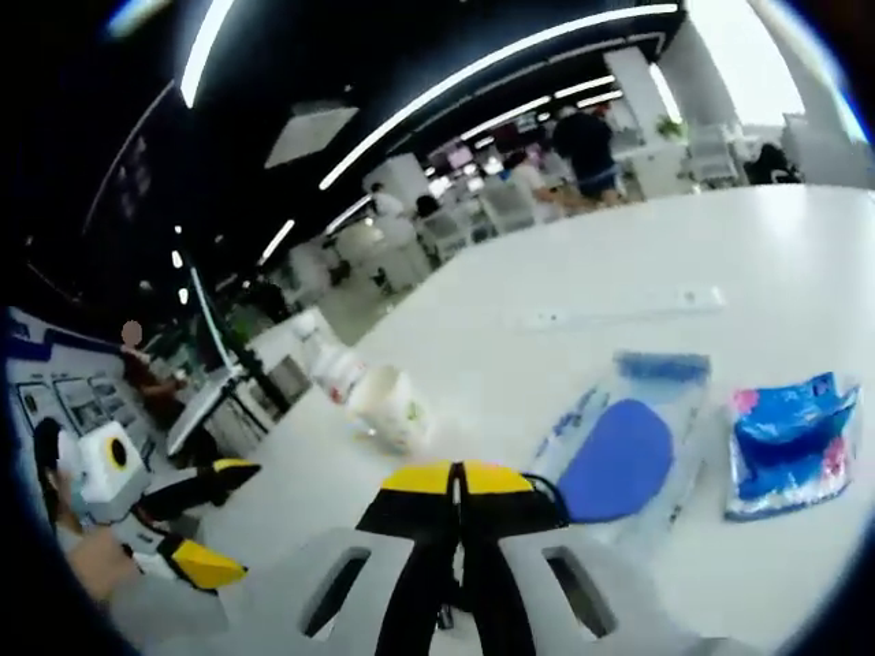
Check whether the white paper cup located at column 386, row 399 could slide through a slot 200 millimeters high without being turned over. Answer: yep
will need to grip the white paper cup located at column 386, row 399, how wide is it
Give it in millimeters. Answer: approx. 57 millimeters
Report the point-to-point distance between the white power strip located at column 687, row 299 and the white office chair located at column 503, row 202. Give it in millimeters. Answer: approx. 2510 millimeters
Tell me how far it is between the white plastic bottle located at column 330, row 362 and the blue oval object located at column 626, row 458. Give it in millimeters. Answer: approx. 306 millimeters
